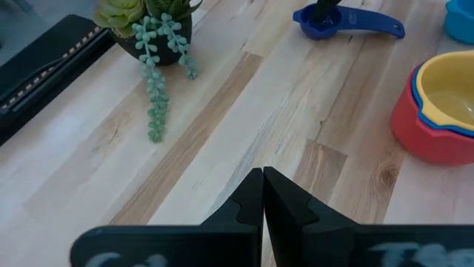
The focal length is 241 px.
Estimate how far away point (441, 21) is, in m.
0.294
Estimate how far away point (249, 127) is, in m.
0.256
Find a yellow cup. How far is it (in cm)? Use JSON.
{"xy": [452, 97], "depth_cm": 21.9}
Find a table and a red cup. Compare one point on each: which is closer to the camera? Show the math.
Table: pixel (363, 71), depth ≈ 27.3 cm
Red cup: pixel (429, 141), depth ≈ 18.1 cm
Compare the depths: 18.1 < 27.3
Answer: red cup
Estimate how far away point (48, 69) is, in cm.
33.3
